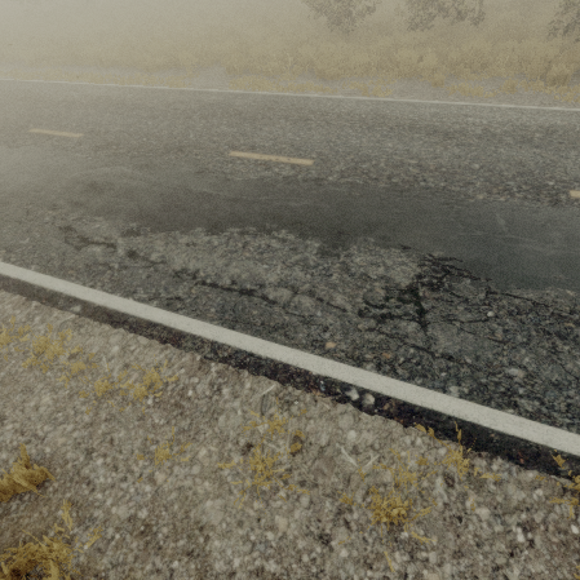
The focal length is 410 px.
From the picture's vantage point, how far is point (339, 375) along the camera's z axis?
12.6 ft

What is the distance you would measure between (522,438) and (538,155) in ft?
15.9

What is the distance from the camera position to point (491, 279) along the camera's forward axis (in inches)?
180

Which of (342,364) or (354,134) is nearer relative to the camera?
(342,364)

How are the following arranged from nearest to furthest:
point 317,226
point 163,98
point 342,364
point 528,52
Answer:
1. point 342,364
2. point 317,226
3. point 163,98
4. point 528,52

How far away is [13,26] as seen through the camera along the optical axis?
20027 millimetres

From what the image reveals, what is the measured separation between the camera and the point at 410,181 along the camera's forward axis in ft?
19.9

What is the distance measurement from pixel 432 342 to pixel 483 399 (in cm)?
62

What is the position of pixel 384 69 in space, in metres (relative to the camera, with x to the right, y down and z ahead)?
(2.55, -6.05, 11.06)

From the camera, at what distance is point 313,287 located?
459 centimetres

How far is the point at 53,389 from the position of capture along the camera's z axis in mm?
3922

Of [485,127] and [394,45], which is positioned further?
[394,45]

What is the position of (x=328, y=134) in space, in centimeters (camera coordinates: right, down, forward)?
(69, -286, 744)

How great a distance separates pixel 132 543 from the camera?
3.03 metres

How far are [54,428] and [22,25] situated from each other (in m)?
25.3

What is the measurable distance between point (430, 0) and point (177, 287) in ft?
40.3

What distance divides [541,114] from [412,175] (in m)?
3.69

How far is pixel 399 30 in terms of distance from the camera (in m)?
14.3

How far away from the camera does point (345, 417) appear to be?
12.1 ft

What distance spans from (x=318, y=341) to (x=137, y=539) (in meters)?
2.15

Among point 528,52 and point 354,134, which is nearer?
point 354,134

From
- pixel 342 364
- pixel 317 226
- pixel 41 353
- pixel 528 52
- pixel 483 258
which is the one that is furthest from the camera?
pixel 528 52

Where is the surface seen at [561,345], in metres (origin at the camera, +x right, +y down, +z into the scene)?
(2.38, 0.47, 3.99)
